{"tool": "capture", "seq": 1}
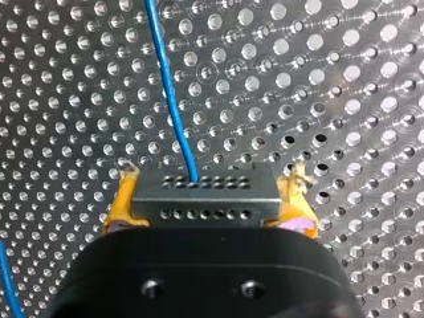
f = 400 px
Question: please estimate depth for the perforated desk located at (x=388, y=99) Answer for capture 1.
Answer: 0.235 m

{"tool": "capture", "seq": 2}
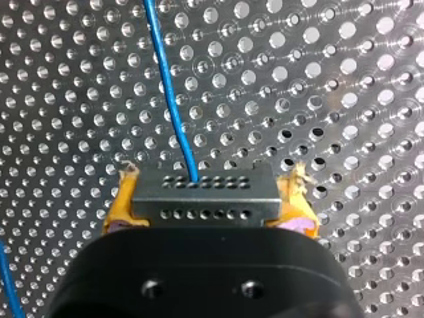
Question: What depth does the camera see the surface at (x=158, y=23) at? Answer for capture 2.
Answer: 0.260 m

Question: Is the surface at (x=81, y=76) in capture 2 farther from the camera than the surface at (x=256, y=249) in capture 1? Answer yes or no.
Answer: yes

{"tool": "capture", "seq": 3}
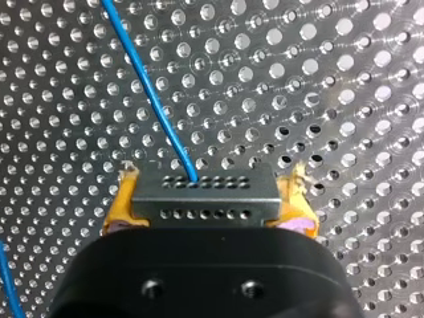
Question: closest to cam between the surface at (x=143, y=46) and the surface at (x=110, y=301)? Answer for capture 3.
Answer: the surface at (x=110, y=301)

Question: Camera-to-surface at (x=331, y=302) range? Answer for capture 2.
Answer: 0.072 m

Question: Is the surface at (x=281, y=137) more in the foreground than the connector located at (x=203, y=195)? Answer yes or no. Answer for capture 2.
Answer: no

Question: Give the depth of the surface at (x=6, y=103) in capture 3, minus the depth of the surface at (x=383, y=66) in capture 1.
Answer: 0.095 m

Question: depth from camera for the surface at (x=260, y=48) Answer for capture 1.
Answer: 0.247 m

